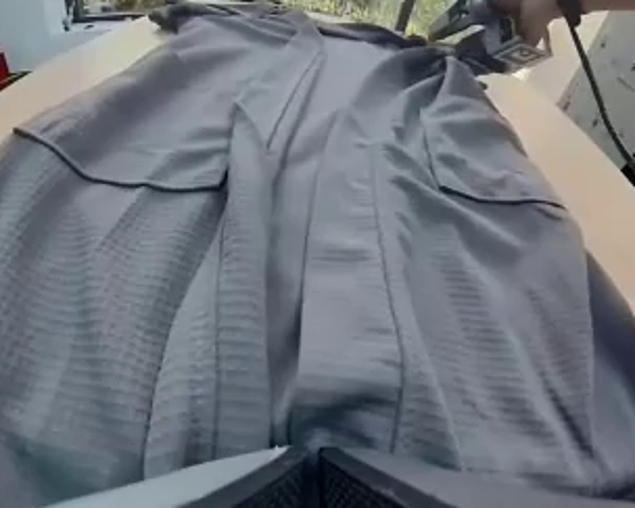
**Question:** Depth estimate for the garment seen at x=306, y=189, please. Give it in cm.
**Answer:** About 19.7 cm.

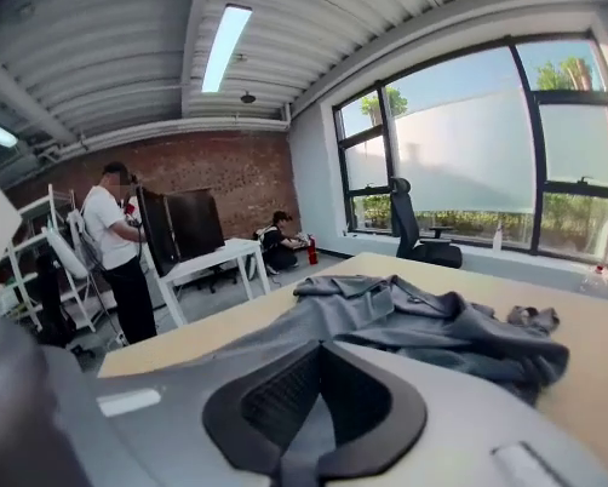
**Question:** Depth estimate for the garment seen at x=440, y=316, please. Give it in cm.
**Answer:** About 29.1 cm.

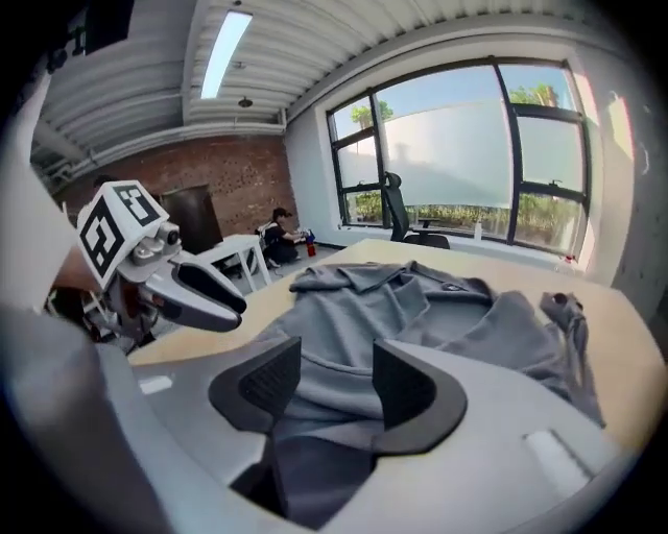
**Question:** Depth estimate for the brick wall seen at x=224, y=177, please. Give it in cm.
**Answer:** About 220.0 cm.

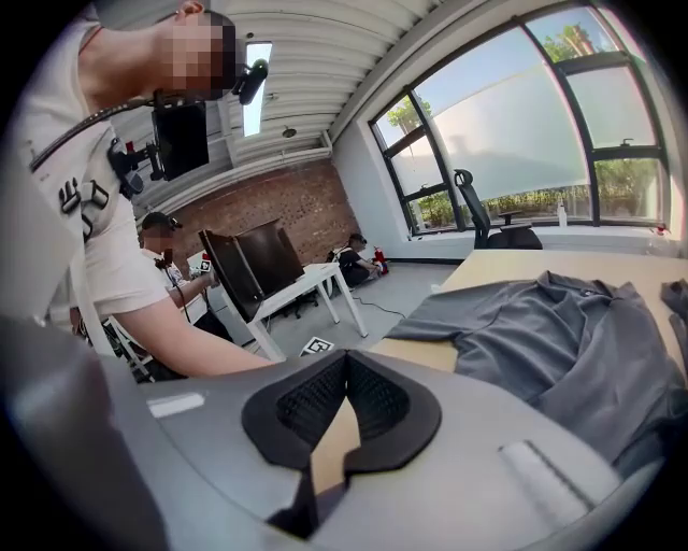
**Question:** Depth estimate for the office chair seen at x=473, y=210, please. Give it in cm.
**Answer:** About 105.2 cm.

